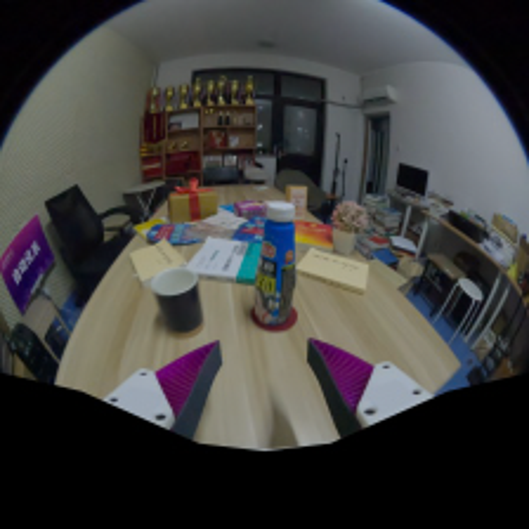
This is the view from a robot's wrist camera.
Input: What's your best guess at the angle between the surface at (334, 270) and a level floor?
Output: approx. 1°
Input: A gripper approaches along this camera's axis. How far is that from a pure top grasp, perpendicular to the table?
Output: approx. 60°
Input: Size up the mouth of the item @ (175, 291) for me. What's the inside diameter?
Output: approx. 6.9 centimetres
